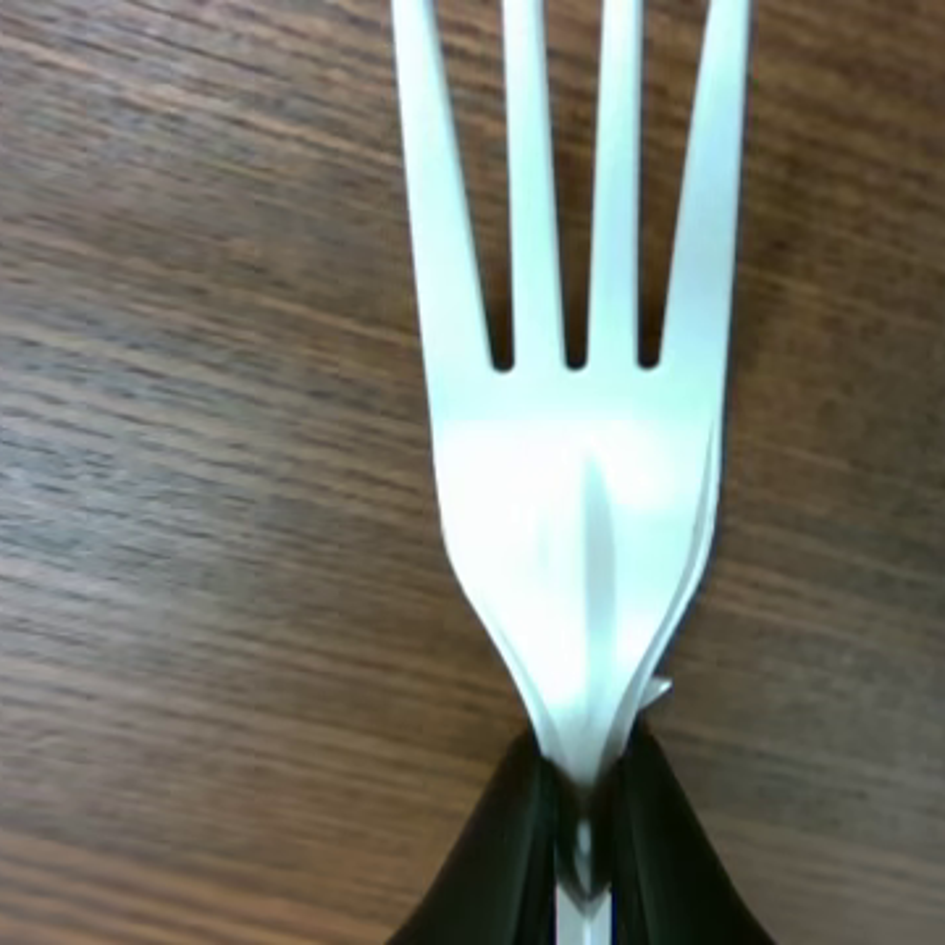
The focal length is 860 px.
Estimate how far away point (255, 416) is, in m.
0.083
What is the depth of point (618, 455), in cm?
8.2
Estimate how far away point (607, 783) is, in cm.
9.0
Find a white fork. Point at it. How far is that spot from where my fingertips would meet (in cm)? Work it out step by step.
Where the fingertips would meet: at (583, 776), depth ~ 9.5 cm
White fork: at (576, 450), depth ~ 8.2 cm
Forward = object depth - fingertip depth = 8.2 - 9.5 = -1.3 cm
Right of the fingertips ~ -0.1 cm
Down from the fingertips ~ -3.6 cm
Total distance = sqrt(forward**2 + right**2 + down**2) = sqrt((-1.3)**2 + (-0.1)**2 + (-3.6)**2) = 3.8 cm
